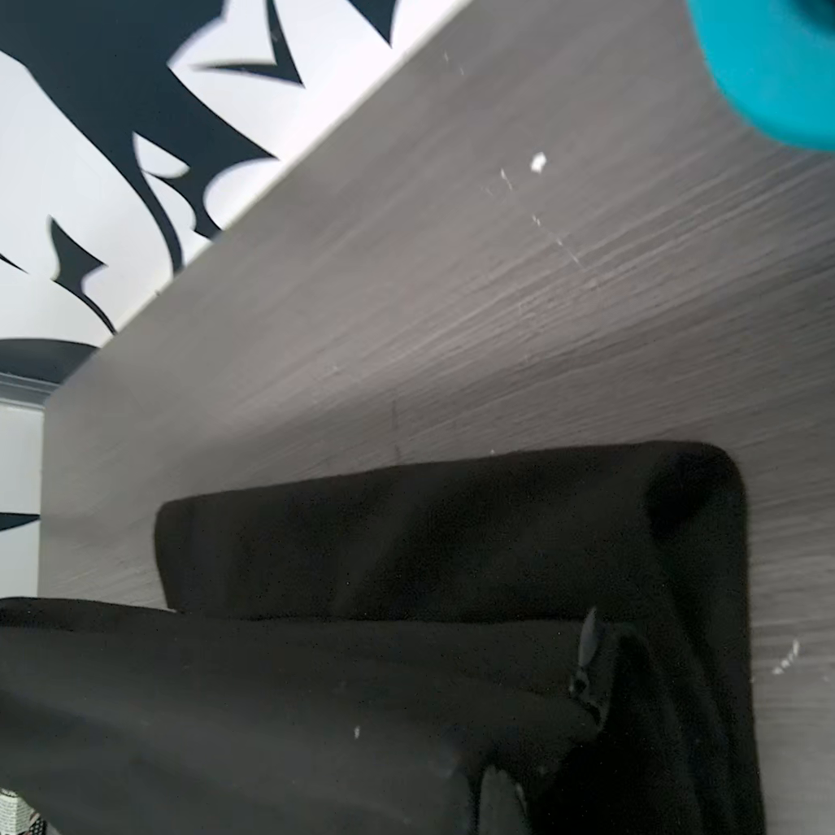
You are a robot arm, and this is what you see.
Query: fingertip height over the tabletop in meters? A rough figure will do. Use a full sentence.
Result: The fingertips are 0.12 m off the tabletop.
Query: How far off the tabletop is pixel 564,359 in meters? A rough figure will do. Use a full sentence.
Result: Measured up from the tabletop, pixel 564,359 is at 0.00 m.
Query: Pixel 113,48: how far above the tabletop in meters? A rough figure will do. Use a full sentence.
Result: Pixel 113,48 is 0.09 m above the tabletop.
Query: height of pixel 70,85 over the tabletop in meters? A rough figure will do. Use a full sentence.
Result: Relative to the tabletop, the height of pixel 70,85 is 0.10 m.
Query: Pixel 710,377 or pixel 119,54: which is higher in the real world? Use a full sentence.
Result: Of pixel 710,377 and pixel 119,54, pixel 119,54 is higher.
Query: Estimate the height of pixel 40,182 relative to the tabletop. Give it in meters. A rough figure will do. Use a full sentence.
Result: Measured up from the tabletop, pixel 40,182 is at 0.09 m.
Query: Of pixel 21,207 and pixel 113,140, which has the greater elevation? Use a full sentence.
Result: Of pixel 21,207 and pixel 113,140, pixel 21,207 is higher.
